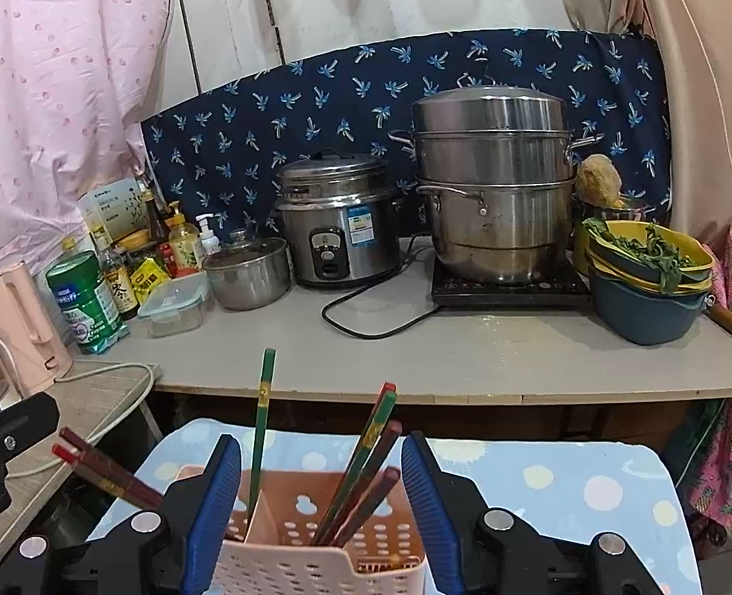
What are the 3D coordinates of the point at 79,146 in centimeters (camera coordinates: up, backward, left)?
(43.4, -80.8, 73.8)

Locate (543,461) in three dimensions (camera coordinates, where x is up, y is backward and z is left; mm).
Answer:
(-180, -402, -210)

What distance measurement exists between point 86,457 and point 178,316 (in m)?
0.598

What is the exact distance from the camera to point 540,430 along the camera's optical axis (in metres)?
0.575

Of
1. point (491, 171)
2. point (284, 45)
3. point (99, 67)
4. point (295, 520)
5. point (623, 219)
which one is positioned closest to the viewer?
point (295, 520)

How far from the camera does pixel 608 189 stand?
64.9cm

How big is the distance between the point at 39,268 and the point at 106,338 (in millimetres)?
264

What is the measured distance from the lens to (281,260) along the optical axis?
820 mm

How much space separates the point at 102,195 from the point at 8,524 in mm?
910

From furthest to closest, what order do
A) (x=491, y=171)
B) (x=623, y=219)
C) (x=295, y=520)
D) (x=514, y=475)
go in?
1. (x=623, y=219)
2. (x=491, y=171)
3. (x=514, y=475)
4. (x=295, y=520)

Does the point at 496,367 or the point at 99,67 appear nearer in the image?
the point at 496,367

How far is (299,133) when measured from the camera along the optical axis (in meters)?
0.970

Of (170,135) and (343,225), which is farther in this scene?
(170,135)

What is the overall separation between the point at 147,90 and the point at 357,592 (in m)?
1.347

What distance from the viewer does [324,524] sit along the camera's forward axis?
241 millimetres

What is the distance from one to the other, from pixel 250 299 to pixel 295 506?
57.1 centimetres

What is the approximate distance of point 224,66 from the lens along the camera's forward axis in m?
1.010

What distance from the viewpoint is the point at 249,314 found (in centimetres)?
79.3

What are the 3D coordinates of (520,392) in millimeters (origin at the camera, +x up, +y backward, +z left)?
(-116, -475, -200)

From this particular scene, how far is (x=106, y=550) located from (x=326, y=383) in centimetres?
49.6

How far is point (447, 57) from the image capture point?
814 millimetres

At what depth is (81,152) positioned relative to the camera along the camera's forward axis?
32.41 inches
